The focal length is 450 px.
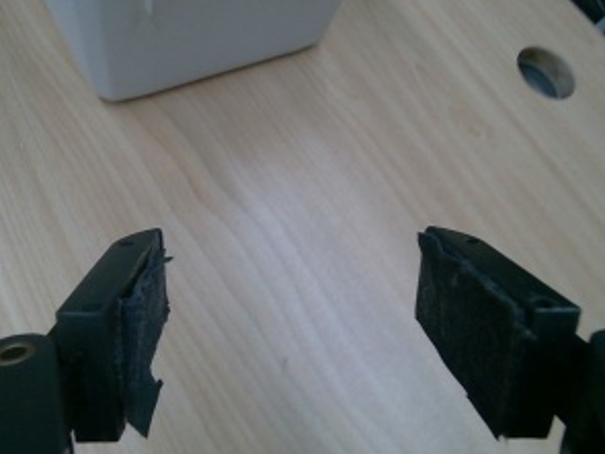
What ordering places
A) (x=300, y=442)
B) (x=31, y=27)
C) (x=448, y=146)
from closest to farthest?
(x=300, y=442) → (x=31, y=27) → (x=448, y=146)

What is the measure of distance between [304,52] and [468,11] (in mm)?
151

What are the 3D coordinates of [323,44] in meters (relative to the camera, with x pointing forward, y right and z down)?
(0.304, 0.013, -0.123)

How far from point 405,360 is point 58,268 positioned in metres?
0.179

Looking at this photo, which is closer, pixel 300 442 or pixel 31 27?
pixel 300 442

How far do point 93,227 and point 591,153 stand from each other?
334mm

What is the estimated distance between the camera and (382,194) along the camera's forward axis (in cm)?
27.2

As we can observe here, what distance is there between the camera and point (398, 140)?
0.956 feet

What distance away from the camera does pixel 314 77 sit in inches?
11.47

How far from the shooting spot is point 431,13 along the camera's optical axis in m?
0.347

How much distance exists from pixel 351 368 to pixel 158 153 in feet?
0.501

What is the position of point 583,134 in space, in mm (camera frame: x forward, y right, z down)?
(341, 199, -66)

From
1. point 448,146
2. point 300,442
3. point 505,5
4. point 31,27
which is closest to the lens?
point 300,442

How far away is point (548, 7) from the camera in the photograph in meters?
0.391

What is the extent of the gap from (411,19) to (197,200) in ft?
0.718

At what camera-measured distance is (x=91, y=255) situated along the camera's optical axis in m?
0.209

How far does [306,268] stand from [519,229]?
14.3 centimetres

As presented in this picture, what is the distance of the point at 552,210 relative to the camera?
30.4 centimetres

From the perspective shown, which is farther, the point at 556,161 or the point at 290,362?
the point at 556,161

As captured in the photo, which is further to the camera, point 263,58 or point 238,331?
point 263,58

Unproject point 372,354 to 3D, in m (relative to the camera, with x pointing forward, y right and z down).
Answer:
(0.232, 0.035, 0.065)

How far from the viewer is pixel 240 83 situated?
0.896 feet

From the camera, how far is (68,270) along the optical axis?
20.3 cm
